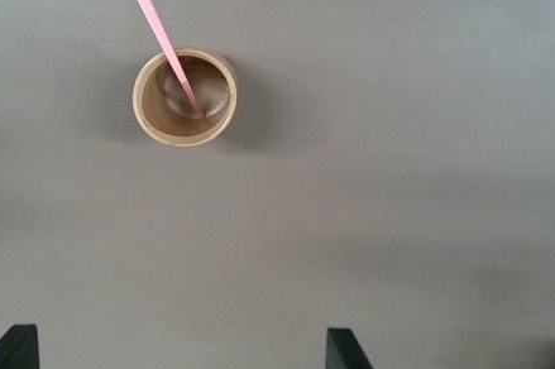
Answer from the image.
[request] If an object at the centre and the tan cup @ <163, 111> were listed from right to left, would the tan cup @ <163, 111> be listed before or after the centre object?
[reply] After
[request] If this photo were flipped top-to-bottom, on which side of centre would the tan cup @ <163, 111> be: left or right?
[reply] Left
